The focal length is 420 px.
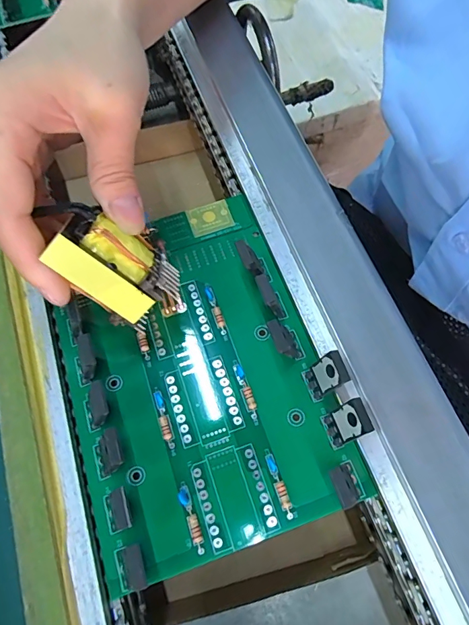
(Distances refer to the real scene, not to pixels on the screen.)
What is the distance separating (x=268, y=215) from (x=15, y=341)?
5.85 inches

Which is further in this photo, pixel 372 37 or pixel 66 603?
pixel 372 37

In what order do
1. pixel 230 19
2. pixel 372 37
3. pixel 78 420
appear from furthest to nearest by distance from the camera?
1. pixel 372 37
2. pixel 230 19
3. pixel 78 420

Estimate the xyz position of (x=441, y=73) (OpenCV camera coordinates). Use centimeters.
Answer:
(9.9, -11.4, 20.1)

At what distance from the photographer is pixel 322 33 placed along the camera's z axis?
0.687m

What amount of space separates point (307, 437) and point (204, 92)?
23.6 centimetres

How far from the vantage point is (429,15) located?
0.661 ft

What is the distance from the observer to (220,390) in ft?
0.684

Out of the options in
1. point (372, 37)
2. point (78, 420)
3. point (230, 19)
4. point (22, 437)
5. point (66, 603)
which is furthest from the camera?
point (372, 37)

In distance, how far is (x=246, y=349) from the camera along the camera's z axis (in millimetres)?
216

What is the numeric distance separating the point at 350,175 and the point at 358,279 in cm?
60.5

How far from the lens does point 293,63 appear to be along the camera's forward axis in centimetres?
66.0

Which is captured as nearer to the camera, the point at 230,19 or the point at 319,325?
the point at 319,325

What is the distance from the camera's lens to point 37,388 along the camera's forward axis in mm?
199

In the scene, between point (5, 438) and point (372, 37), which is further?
point (372, 37)

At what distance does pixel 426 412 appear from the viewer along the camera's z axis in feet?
0.618

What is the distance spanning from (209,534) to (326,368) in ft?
0.293

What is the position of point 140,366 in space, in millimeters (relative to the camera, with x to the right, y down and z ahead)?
(-48, 28, 215)

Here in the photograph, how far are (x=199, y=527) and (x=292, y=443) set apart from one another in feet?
0.182

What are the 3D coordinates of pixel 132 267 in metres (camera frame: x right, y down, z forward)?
(-0.045, -0.020, 0.188)

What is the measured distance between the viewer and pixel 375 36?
2.243 feet

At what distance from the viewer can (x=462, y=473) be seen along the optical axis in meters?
0.178

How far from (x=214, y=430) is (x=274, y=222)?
119 mm
